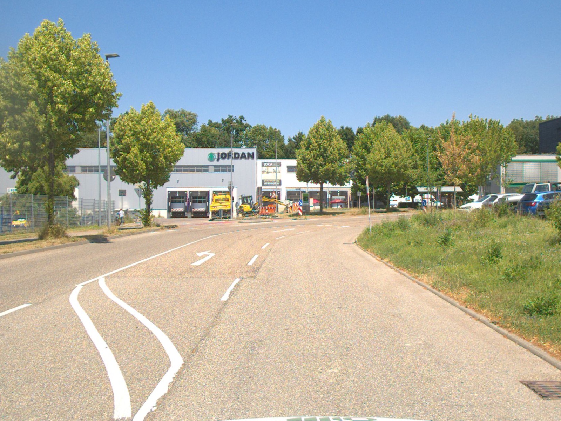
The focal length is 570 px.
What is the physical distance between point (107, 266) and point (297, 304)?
7.18 meters

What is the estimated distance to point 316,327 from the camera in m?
7.24

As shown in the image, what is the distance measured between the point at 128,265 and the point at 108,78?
8.54 metres

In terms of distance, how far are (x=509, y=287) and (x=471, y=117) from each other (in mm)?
50530

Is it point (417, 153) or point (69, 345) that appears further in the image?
point (417, 153)

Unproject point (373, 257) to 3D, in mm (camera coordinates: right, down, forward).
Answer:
(2882, 1395, 17420)

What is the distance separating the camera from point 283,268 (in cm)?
1415

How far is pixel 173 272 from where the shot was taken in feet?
43.2

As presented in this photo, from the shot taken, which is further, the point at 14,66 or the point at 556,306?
the point at 14,66

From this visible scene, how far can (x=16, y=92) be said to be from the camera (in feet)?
62.8

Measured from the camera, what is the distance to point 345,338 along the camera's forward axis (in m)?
6.68

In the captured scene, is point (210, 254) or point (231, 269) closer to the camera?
point (231, 269)

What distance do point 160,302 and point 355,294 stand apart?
3354 mm

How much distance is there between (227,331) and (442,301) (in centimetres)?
406

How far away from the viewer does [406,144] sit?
2491 inches

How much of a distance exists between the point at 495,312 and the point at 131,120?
31238 millimetres

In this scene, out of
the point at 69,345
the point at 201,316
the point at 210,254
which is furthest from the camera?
the point at 210,254

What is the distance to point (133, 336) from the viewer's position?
21.9 ft

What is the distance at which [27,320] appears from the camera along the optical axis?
7.60 m

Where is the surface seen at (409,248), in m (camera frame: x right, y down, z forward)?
(3.92, 1.10, 17.05)

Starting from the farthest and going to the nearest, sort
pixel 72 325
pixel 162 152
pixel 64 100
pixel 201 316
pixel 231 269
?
pixel 162 152 → pixel 64 100 → pixel 231 269 → pixel 201 316 → pixel 72 325

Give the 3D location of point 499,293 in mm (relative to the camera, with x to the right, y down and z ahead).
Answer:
(3518, 1273, 9001)

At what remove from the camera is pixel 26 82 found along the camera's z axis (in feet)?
64.8
